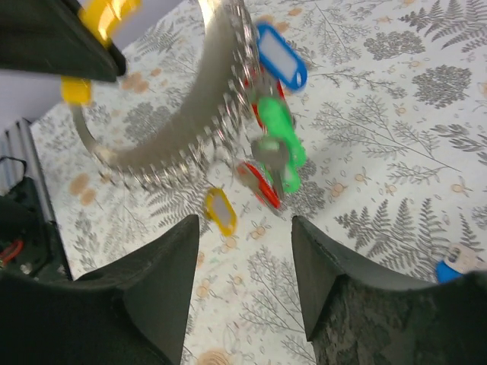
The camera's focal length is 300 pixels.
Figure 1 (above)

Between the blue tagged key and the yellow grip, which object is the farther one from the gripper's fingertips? The yellow grip.
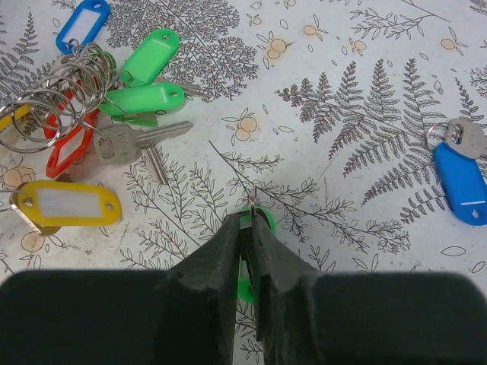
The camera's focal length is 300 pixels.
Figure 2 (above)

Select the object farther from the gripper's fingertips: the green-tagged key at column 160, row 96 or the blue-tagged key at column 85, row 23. The blue-tagged key.
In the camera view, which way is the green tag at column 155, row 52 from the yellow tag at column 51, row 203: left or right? Right.
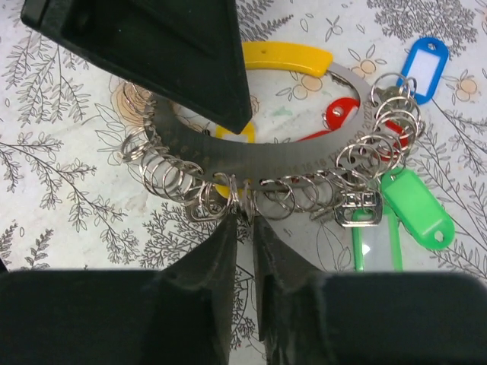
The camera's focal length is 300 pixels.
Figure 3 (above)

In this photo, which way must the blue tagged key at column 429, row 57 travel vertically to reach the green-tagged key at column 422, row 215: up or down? Down.
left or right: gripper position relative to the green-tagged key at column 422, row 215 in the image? Left.
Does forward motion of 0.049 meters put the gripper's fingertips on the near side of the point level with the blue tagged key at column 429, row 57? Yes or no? Yes.
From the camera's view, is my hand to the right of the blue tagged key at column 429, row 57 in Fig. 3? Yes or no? No.
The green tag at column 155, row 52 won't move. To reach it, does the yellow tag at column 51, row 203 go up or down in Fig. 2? Up.
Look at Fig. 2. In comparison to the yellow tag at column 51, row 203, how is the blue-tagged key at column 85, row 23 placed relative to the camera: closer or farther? Farther.
